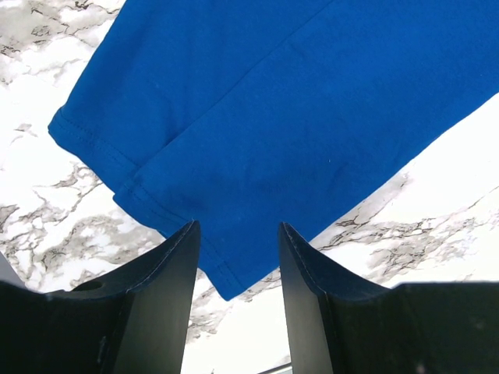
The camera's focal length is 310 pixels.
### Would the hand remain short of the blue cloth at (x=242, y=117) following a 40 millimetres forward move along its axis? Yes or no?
yes

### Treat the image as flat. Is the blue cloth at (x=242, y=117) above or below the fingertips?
above

